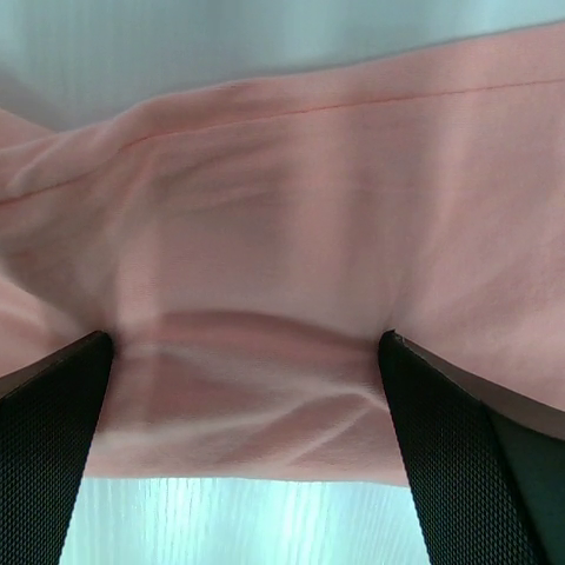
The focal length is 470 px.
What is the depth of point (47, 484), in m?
0.10
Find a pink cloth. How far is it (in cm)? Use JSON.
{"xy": [251, 226], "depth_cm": 13.7}
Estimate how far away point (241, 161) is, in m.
0.13
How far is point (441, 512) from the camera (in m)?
0.10
